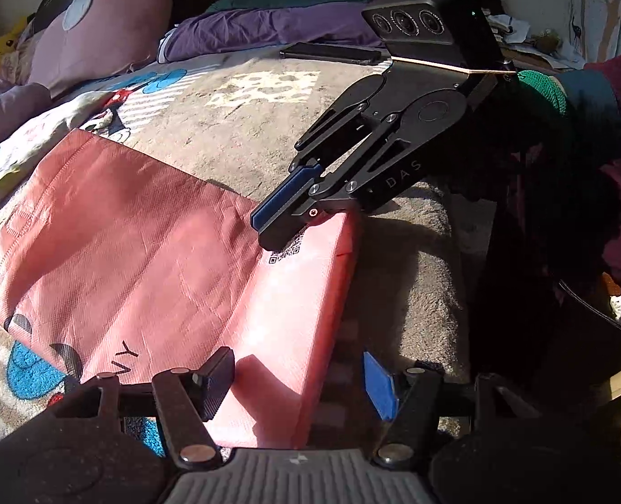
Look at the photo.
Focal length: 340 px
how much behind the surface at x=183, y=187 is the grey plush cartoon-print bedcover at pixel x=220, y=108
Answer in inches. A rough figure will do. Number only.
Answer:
6
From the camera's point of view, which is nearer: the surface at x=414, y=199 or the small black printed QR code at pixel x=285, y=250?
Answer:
small black printed QR code at pixel x=285, y=250
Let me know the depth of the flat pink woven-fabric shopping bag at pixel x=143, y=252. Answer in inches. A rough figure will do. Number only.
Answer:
8
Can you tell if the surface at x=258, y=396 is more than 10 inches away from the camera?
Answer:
no
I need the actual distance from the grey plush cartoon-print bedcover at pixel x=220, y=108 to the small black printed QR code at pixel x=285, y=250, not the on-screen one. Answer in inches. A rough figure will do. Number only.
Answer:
10
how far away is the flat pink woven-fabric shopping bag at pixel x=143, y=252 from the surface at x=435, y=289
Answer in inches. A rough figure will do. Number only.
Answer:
7
